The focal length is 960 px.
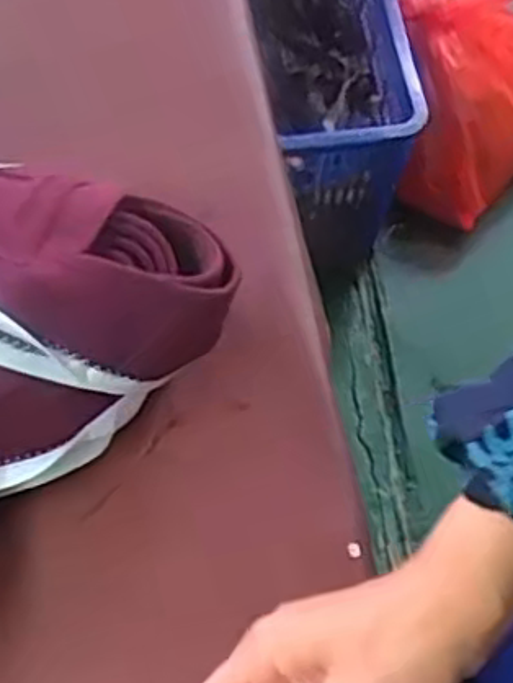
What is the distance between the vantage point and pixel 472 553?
0.379 meters

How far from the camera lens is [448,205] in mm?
1683

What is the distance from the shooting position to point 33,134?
2.770 feet

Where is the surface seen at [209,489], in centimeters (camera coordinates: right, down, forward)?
(-2.9, 9.3, 59.1)

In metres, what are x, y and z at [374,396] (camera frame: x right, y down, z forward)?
(0.187, 0.089, 1.527)

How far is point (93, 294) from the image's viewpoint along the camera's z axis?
21.05 inches

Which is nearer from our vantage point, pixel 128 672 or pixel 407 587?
pixel 407 587

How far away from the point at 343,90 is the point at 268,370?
1.011m

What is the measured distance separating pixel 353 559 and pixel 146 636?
0.436 feet

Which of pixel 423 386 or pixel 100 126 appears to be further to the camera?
pixel 423 386

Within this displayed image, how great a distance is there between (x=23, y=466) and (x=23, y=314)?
94 mm

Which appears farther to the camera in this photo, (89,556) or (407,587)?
(89,556)

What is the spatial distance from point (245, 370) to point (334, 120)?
36.23 inches

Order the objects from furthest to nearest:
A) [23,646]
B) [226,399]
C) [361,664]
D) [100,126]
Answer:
[100,126], [226,399], [23,646], [361,664]

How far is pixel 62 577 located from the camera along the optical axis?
55.8 centimetres

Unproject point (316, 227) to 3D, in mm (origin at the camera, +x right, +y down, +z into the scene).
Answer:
(94, -178, 1558)

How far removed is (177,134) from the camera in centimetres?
88.8

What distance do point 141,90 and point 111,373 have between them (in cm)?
40.2

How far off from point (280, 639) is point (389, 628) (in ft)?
0.164

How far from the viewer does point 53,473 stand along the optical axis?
57.7 cm

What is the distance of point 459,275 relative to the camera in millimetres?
1646

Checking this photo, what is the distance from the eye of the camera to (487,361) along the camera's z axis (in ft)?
5.163

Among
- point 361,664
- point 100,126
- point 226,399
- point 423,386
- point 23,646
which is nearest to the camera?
point 361,664
